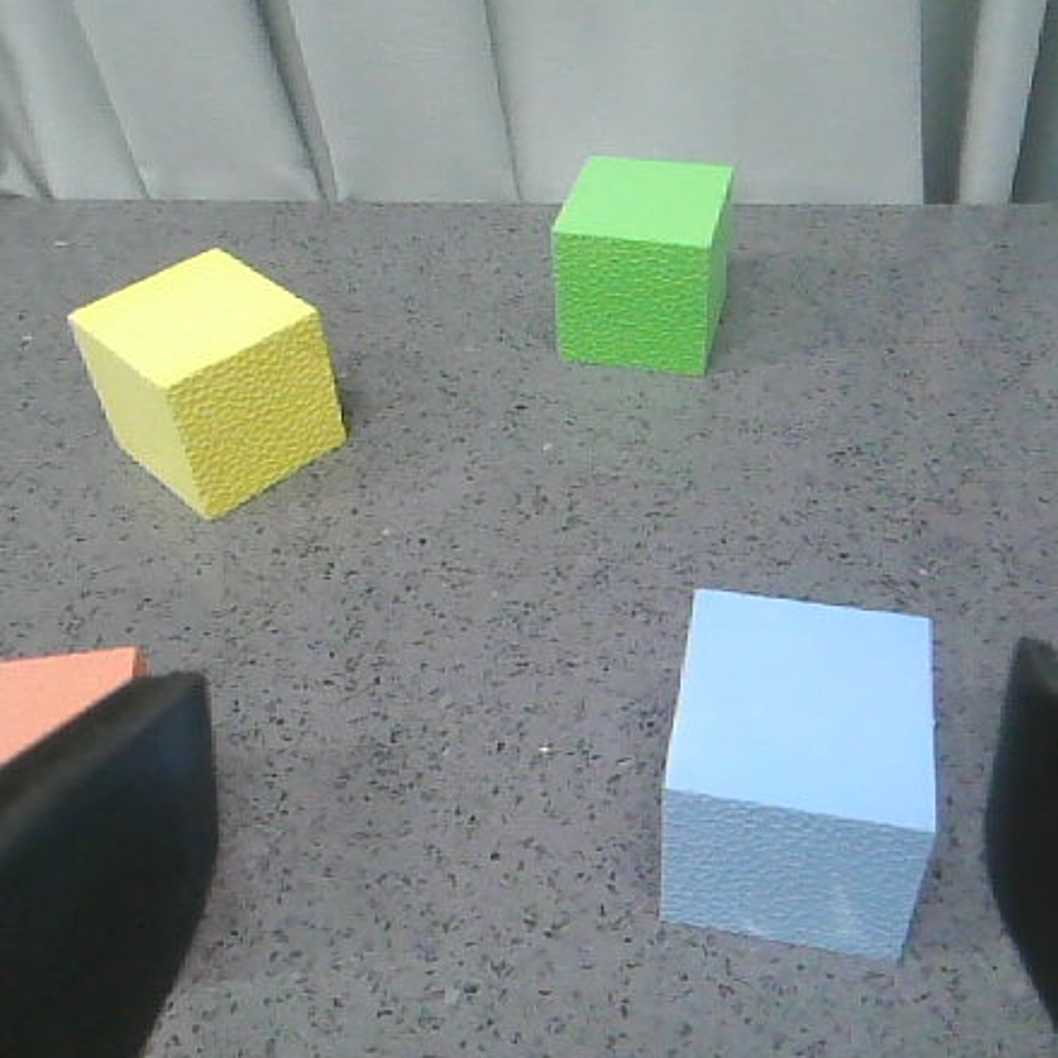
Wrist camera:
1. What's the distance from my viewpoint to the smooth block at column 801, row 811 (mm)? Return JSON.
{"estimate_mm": 259}
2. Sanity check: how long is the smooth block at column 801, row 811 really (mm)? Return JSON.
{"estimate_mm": 84}
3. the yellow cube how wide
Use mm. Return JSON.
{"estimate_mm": 86}
